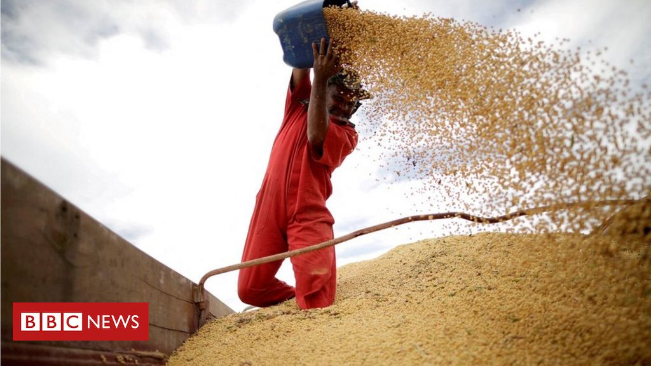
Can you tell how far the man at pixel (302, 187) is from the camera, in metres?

approximately 2.95 metres

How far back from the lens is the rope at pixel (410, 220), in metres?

approximately 2.31 metres

